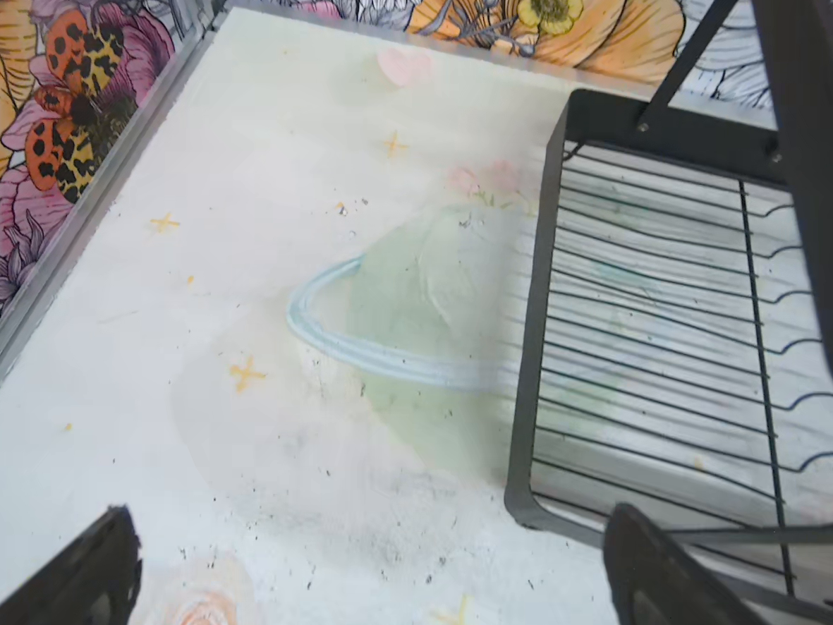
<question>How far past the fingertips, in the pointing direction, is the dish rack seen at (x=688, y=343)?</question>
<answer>21.0 cm.</answer>
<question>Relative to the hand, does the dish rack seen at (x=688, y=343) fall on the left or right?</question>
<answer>The dish rack seen at (x=688, y=343)? right.</answer>
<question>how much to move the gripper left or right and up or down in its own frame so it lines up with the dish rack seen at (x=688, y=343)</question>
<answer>Move 22.5 cm right and 10.7 cm down.</answer>
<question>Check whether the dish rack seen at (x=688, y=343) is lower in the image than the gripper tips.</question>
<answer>No.</answer>
